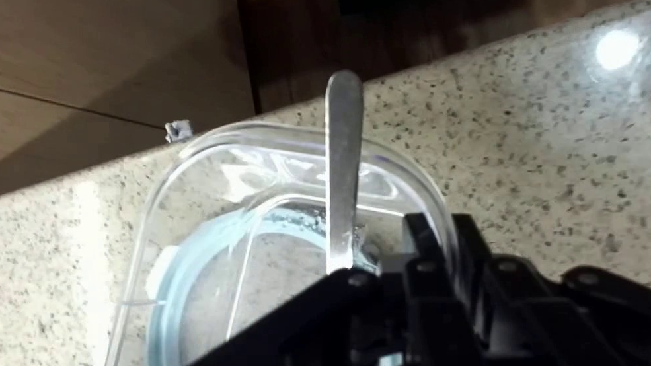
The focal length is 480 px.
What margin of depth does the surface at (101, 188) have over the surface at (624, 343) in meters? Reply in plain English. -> 0.286m.
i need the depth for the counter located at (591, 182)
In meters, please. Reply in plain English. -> Maybe 0.244m.
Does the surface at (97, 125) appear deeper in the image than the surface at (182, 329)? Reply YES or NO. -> YES
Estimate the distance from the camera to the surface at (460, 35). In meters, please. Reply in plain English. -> Estimated at 1.133m.
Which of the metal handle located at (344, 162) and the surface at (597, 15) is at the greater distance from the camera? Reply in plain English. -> That's the surface at (597, 15).
